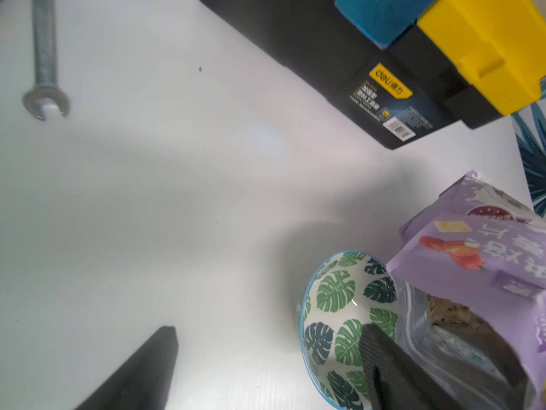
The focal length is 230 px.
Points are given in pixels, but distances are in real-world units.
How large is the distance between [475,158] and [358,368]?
1.590ft

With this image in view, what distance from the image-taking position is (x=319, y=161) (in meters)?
0.294

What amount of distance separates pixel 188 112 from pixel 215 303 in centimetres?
17.7

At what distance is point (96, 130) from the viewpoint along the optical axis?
0.193 m

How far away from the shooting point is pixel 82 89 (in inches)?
7.67

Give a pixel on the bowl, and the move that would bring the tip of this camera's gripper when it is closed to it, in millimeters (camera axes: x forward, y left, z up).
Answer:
(337, 312), offset (150, -70, -57)

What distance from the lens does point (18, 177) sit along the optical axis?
164 millimetres

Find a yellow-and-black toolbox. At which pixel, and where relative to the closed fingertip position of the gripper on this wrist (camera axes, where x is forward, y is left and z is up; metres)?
[401,53], offset (0.133, -0.128, 0.190)

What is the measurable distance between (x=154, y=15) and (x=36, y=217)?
216mm

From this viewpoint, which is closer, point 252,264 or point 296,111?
point 252,264

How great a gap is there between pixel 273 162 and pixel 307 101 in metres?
0.105

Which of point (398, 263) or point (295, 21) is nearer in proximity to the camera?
point (398, 263)

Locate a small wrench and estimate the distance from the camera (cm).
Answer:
[45, 70], 18.2 cm

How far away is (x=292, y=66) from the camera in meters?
0.293

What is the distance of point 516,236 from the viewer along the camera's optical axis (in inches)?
6.95

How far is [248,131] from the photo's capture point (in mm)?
258

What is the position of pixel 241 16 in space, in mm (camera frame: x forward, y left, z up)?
(260, 36, 201)

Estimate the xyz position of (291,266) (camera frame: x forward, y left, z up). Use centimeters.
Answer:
(24.7, -1.9, -6.2)

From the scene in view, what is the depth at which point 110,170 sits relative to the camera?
191 mm
